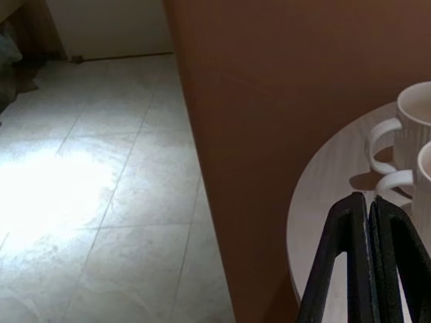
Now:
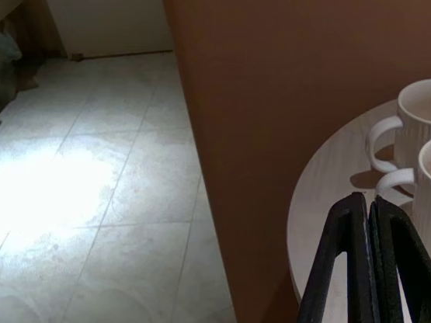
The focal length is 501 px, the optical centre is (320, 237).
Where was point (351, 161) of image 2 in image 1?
[350, 163]
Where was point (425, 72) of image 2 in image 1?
[424, 75]
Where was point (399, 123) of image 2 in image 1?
[398, 125]
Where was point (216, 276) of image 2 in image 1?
[215, 277]
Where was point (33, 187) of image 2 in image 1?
[33, 188]
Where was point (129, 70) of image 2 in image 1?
[129, 72]
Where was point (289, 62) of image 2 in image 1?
[289, 64]
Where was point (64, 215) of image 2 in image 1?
[64, 216]
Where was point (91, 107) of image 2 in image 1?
[90, 109]
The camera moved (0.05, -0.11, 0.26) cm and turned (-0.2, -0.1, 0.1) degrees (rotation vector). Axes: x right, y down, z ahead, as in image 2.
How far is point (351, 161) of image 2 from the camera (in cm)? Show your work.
In image 1: (350, 163)
Lens distortion: small
Corrected for the turn = (350, 163) rotated by (0.2, 0.1, -0.1) degrees = (351, 161)
Parallax in x = 351 - 351 = 0 px, too small to triangulate
Depth by eye ≈ 57.6 cm
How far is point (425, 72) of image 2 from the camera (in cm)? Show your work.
In image 1: (424, 75)
Lens distortion: small
Corrected for the turn = (424, 75) rotated by (0.2, 0.1, -0.1) degrees = (425, 73)
Parallax in y = 73 - 72 = 1 px, too small to triangulate
Depth by eye ≈ 72.1 cm
